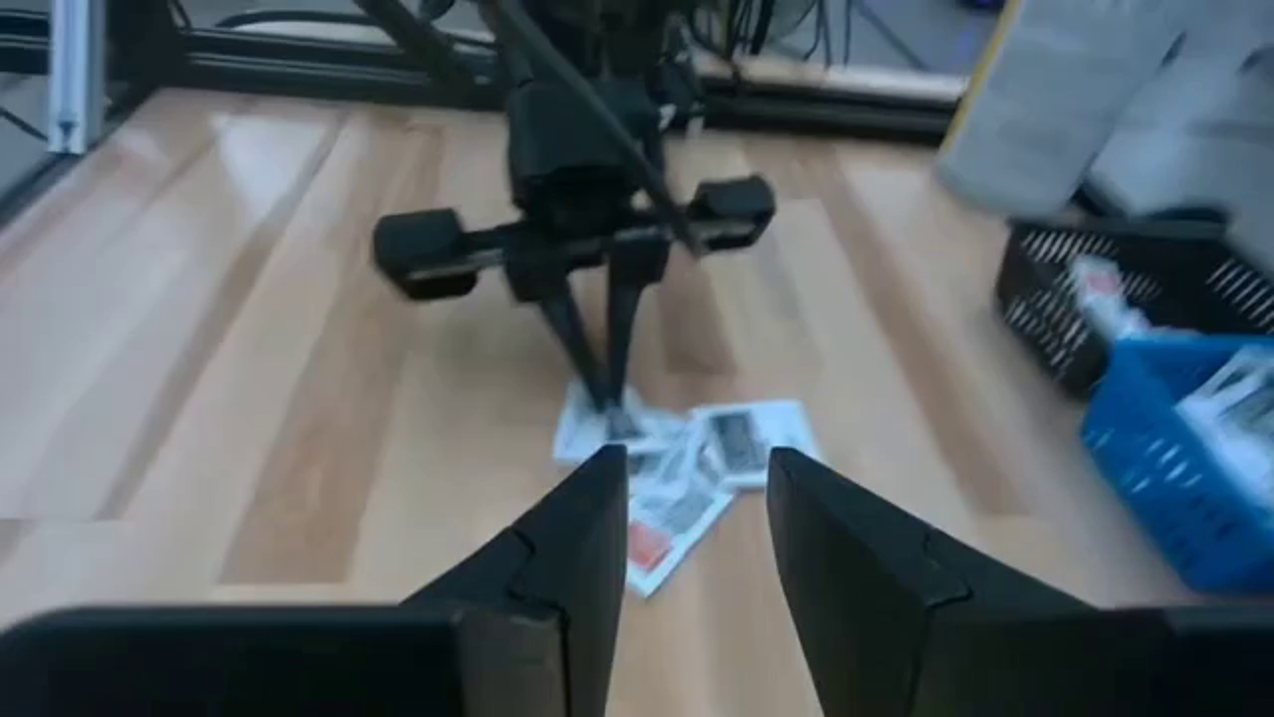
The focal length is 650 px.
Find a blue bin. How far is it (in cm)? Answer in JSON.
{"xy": [1201, 518], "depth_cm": 26.5}
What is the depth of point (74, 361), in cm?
29.7
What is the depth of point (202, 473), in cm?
26.4
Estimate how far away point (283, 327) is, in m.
0.33
